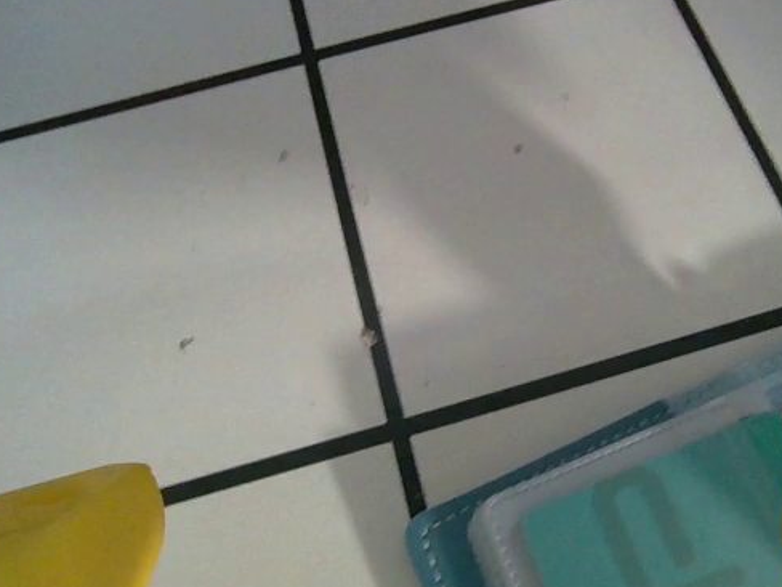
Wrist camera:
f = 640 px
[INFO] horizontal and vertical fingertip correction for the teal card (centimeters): right by 3.5, down by 2.4
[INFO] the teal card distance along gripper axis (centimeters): 1.0
